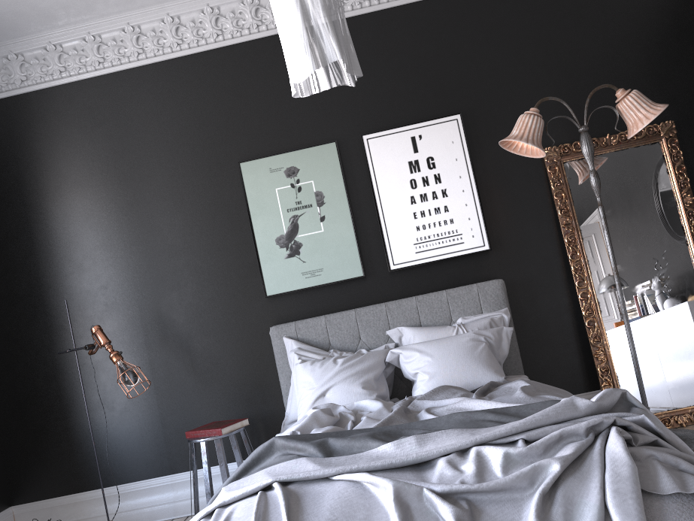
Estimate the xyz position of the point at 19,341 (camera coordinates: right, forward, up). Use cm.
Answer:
(-260, 526, -64)

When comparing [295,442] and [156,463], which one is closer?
[295,442]

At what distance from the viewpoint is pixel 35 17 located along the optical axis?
197 inches

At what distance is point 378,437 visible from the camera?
9.67 feet

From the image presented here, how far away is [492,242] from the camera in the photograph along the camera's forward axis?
5.09 metres

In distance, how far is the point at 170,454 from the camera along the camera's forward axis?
5.15 metres

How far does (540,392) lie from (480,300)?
4.53 feet

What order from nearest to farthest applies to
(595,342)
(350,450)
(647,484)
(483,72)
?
(647,484) < (350,450) < (595,342) < (483,72)

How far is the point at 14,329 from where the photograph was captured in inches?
207

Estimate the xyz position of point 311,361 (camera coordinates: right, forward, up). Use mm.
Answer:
(-245, 4601, -698)

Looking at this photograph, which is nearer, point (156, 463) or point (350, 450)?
point (350, 450)

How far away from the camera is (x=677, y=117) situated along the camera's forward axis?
5048mm

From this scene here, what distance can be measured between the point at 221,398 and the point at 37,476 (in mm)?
1594

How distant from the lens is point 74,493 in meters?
5.18

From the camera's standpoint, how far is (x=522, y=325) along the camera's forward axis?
5042mm

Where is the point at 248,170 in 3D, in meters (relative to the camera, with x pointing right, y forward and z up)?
(-0.76, 5.17, 0.70)

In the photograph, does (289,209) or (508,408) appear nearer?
(508,408)

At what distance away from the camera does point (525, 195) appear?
16.7 feet

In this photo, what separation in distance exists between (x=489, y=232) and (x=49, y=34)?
12.3 feet

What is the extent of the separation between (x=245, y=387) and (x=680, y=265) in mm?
3367

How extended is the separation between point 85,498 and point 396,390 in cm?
258

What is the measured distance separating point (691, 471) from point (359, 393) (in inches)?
88.6

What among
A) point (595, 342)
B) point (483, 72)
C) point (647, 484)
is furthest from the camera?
point (483, 72)
